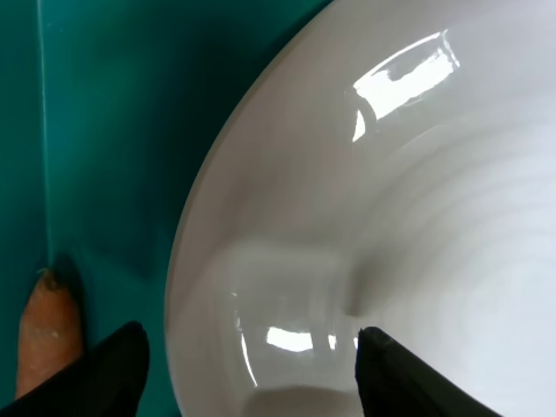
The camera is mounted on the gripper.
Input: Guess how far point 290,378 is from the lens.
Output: 11.3 cm.
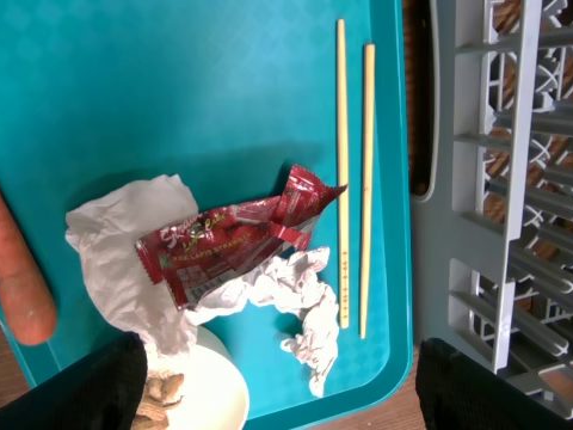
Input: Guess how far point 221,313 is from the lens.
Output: 26.9 cm.
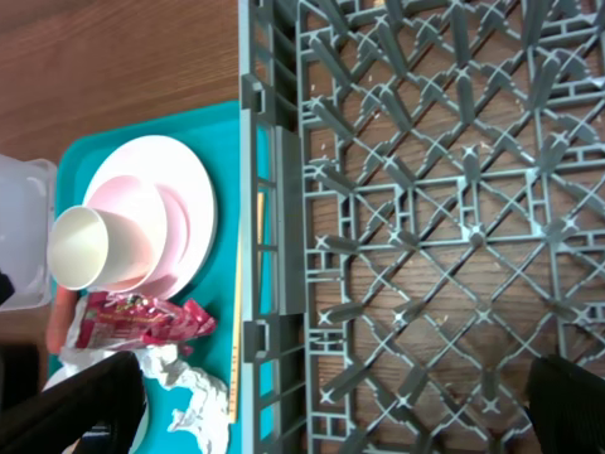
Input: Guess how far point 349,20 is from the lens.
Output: 38.1 cm.
